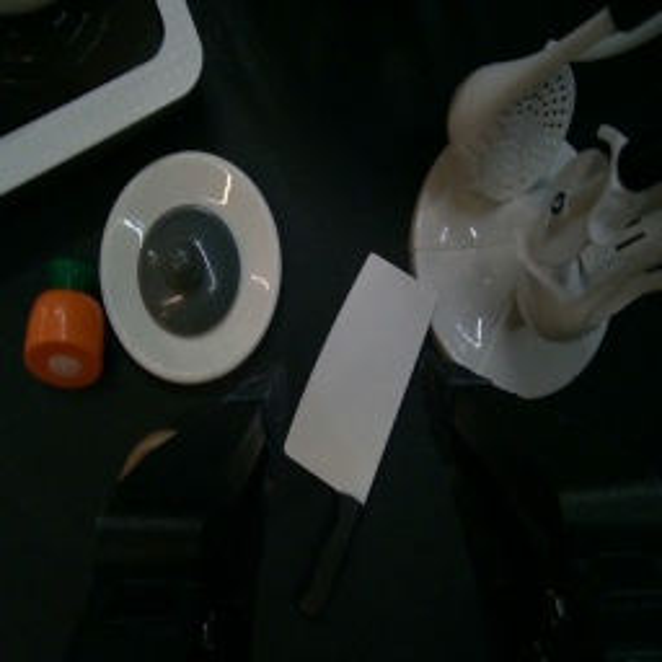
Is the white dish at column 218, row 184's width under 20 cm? Yes.
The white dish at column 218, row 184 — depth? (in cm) 23 cm.
